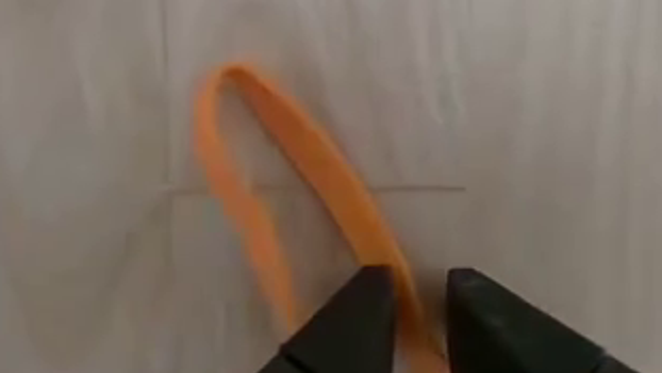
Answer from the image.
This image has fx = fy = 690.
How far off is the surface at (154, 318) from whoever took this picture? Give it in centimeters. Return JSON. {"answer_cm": 10.6}
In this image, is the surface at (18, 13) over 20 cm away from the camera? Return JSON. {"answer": false}
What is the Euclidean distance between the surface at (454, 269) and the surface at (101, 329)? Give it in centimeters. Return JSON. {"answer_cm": 5.5}
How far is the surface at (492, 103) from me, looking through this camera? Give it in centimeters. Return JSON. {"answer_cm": 10.4}
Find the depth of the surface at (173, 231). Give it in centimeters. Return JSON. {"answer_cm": 10.5}
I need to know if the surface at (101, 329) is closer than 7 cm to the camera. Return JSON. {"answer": false}
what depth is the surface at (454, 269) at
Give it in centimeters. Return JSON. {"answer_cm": 10.6}
